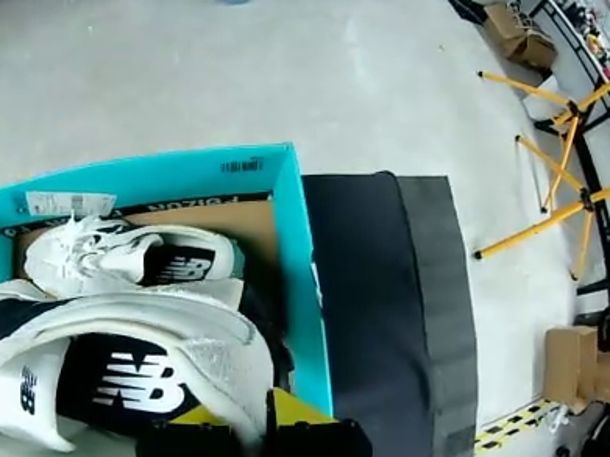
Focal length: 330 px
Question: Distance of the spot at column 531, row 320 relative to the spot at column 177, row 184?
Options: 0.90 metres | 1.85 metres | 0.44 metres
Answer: 1.85 metres

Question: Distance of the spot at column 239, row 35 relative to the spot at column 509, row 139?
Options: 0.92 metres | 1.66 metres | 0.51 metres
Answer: 1.66 metres

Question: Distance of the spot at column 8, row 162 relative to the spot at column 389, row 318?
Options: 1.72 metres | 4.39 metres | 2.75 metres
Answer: 1.72 metres

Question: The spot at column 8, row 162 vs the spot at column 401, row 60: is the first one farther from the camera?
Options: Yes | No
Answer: No

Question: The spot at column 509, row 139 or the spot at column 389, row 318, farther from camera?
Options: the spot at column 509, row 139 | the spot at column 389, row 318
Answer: the spot at column 509, row 139

